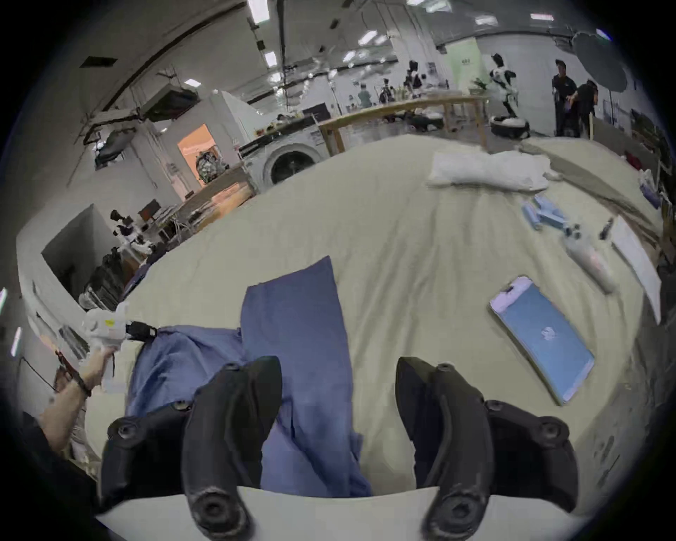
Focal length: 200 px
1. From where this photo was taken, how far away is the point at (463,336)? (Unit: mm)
Looks like 179 mm.
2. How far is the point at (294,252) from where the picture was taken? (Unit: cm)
The point at (294,252) sits about 39.4 cm away.
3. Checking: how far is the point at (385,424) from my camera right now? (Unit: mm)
Close to 151 mm.
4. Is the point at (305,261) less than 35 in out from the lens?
Yes.
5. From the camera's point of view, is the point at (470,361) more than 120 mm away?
Yes.
